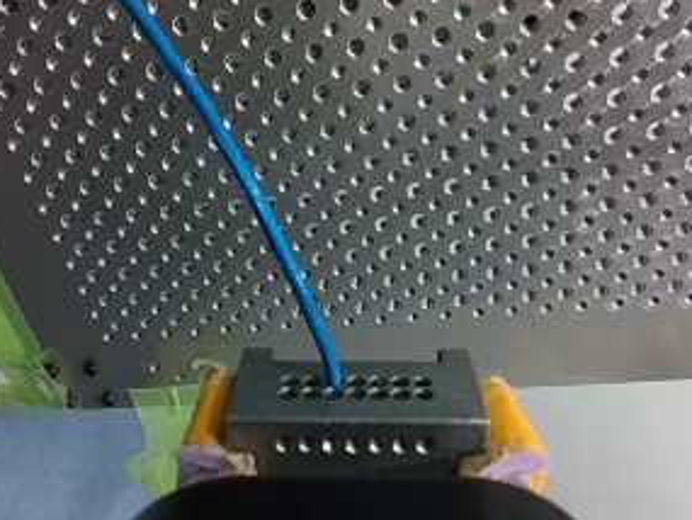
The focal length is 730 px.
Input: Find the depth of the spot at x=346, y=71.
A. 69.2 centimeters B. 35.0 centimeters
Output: B.
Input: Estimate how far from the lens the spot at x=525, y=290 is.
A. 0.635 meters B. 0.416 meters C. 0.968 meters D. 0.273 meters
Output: B.
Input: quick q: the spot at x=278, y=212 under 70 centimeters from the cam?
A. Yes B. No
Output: A.
